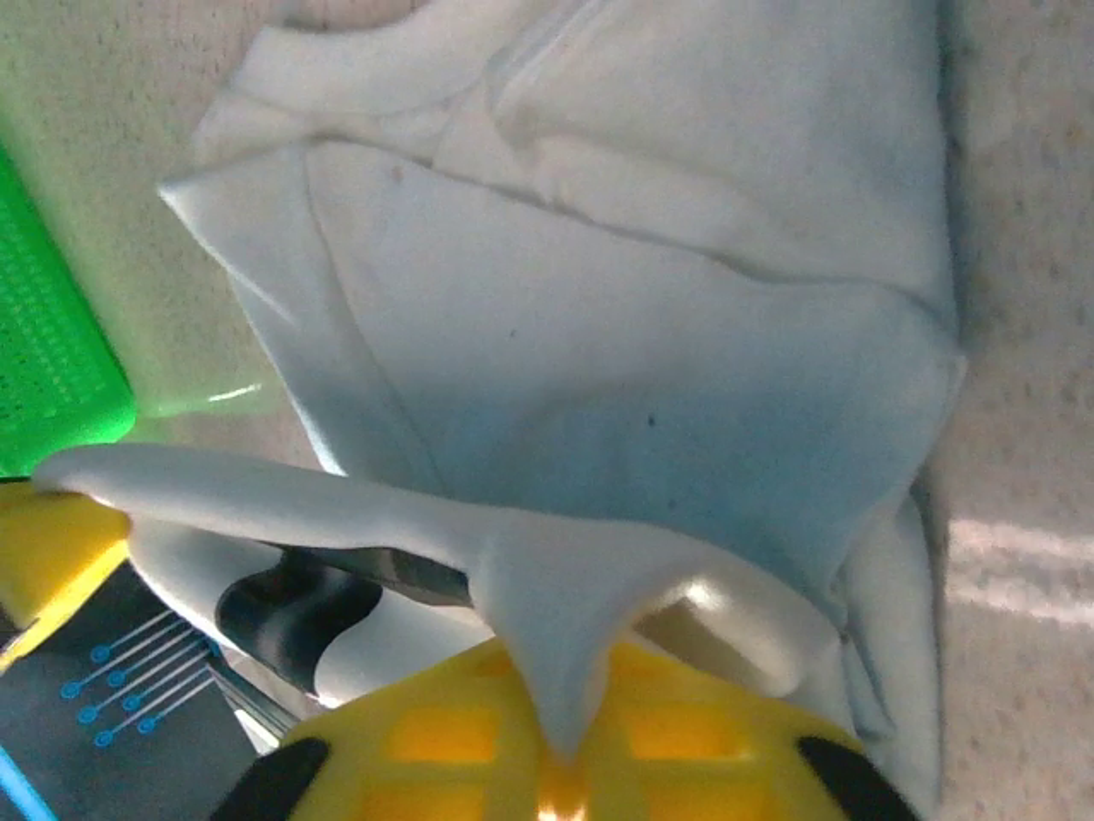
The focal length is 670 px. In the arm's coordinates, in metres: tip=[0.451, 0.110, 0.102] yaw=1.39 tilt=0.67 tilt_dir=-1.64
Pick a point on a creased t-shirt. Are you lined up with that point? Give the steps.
Creased t-shirt: at (590, 257)
Where the gripper would land, going straight down: (784, 427)
Gap right in the image ≈ -0.056 m
Gap up in the image ≈ 0.027 m
Image right, in the arm's axes = (cos(yaw), sin(yaw)) = (cos(1.39), sin(1.39)) = (0.180, 0.984)
Image up, in the arm's axes = (-sin(yaw), cos(yaw)) = (-0.984, 0.180)
Move = gap right * image right + gap up * image up = -0.056 * (0.180, 0.984) + 0.027 * (-0.984, 0.180) = (-0.037, -0.050) m
Target = tip + move = (0.451, 0.110) + (-0.037, -0.050) = (0.414, 0.060) m
Length of the move = sqrt((-0.037)^2 + (-0.050)^2) = 0.062 m
Lined up (within 0.02 m)? 0.062 >= 0.02, so no
